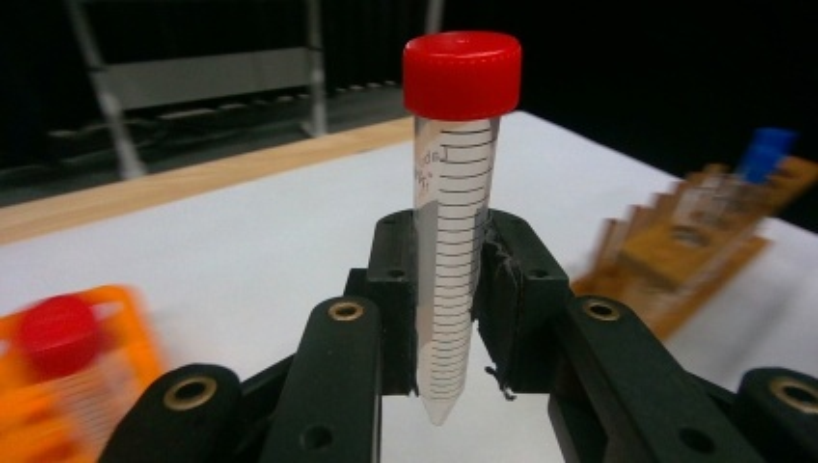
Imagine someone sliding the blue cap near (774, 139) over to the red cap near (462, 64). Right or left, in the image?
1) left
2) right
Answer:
1
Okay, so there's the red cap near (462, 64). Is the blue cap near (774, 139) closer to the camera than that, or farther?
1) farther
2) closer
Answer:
1
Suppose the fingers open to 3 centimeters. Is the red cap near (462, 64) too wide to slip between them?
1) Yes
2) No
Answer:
2
